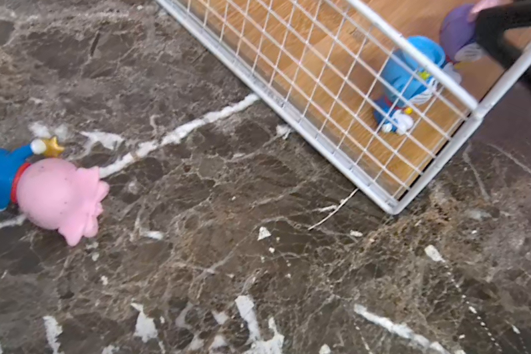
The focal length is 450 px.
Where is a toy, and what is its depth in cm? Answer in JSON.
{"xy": [60, 193], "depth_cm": 18.9}
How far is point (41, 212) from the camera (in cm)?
18.8
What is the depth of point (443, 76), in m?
0.178
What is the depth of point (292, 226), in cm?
23.5
